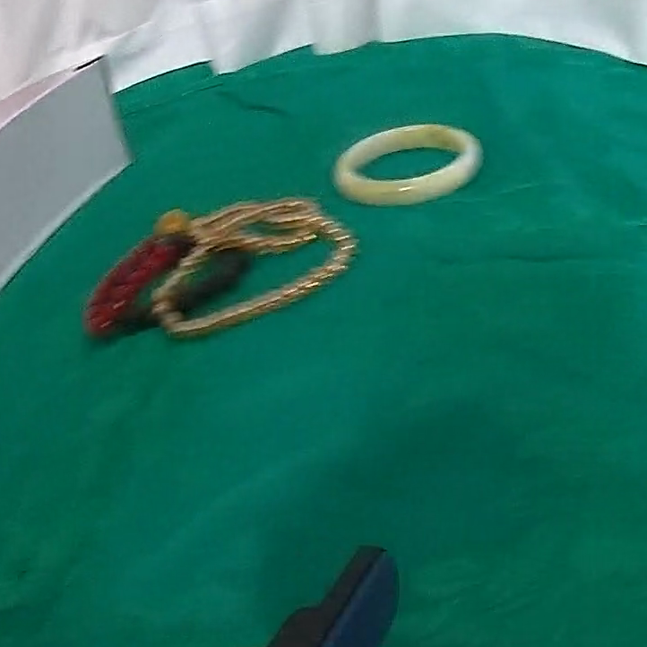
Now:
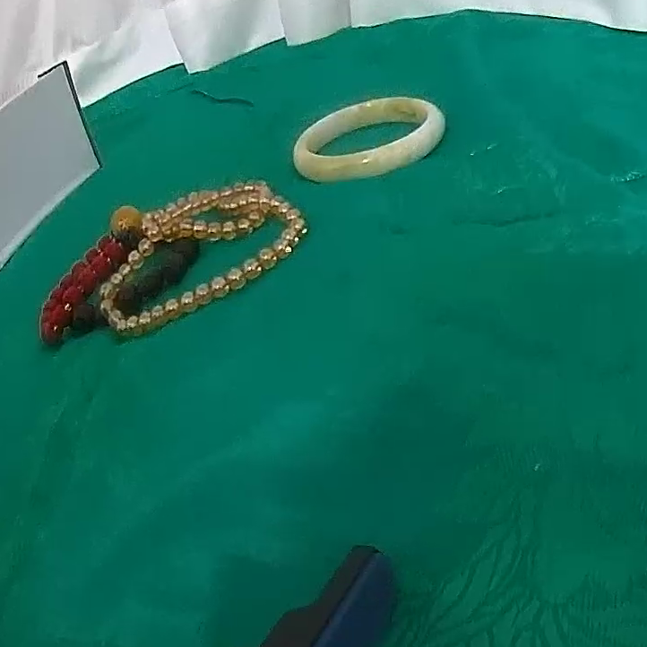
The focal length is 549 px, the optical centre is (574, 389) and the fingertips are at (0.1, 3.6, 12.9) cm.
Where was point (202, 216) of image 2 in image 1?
[251, 228]
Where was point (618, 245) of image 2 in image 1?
[637, 286]
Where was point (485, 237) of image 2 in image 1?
[525, 275]
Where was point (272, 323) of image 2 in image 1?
[328, 339]
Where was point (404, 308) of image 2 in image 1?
[456, 337]
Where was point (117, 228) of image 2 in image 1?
[165, 232]
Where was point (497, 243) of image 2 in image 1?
[536, 281]
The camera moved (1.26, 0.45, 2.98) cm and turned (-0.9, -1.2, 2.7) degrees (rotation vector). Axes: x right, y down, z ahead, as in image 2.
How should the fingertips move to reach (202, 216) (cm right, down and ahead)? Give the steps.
In image 1: (251, 228)
Lens distortion: too large to triangulate
Estimated depth ≈ 20.0 cm
Right of the camera ≈ -17.1 cm
Down from the camera ≈ -8.0 cm
Offset = (right, down, depth) − fingertips = (-17.1, -8.0, 20.0) − (0.1, 3.6, 12.9) = (-17.2, -11.6, 7.1) cm
Between the fingers? no
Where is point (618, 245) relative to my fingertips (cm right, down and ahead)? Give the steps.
In image 1: (637, 286)
Lens distortion: too large to triangulate
Estimated depth ≈ 18.6 cm
Right of the camera = (x − centre x) × depth ÷ focal length = (618 − 574) × 18.6 ÷ 549 = 1.5 cm
Down from the camera = (y − centre y) × depth ÷ focal length = (245 − 389) × 18.6 ÷ 549 = -4.9 cm
Offset = (right, down, depth) − fingertips = (1.5, -4.9, 18.6) − (0.1, 3.6, 12.9) = (1.4, -8.5, 5.7) cm
Between the fingers? no
